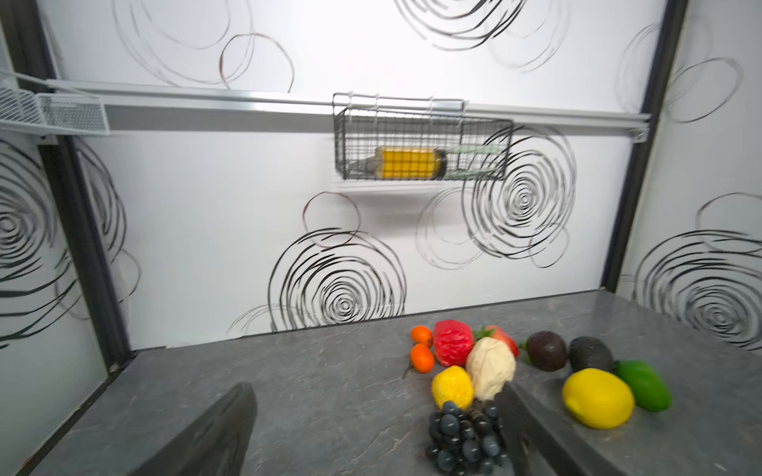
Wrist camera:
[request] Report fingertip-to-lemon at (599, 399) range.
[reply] roughly 397 millimeters
